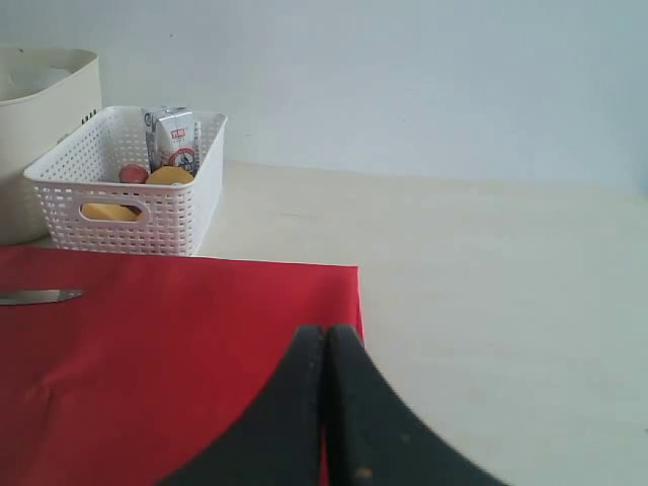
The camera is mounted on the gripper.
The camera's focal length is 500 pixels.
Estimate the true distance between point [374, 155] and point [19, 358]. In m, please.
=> 0.474m
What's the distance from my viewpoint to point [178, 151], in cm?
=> 56.4cm
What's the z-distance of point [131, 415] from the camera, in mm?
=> 327mm
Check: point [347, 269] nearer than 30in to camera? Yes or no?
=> Yes
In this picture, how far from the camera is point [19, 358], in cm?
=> 36.2cm
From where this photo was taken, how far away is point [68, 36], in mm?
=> 634mm
